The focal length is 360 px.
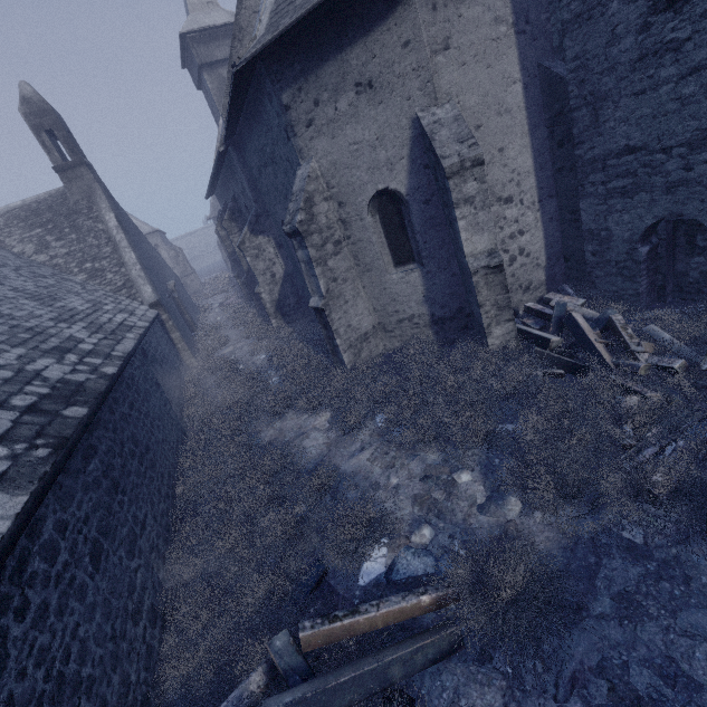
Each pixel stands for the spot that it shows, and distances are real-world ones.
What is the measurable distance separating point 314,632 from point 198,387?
33.3ft

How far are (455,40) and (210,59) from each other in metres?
22.4

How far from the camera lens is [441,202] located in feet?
24.3

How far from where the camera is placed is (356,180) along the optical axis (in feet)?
26.4

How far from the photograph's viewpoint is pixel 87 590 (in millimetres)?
3844

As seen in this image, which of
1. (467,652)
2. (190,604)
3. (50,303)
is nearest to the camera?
(467,652)

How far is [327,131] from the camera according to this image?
305 inches

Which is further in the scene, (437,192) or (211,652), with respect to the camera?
(437,192)

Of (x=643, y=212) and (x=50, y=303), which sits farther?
(x=50, y=303)

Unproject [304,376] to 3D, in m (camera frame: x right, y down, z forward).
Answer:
(-1.31, 0.62, 9.51)

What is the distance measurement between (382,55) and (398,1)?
2.45 ft

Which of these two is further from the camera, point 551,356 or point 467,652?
point 551,356

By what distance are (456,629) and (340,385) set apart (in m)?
5.63

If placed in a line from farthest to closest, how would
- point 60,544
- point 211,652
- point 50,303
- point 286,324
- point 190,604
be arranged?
1. point 286,324
2. point 50,303
3. point 190,604
4. point 211,652
5. point 60,544

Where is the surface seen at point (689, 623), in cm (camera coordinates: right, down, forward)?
(295, 238, 314)

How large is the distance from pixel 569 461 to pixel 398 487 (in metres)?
2.43

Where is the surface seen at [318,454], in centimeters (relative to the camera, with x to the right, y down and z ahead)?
(-70, 202, 720)

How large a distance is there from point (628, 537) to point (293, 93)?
31.1ft

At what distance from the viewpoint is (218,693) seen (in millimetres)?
3752

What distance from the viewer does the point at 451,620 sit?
382 cm

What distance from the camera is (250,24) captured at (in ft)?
39.9

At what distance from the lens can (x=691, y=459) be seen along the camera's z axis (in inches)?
163

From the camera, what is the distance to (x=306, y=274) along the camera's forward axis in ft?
28.8
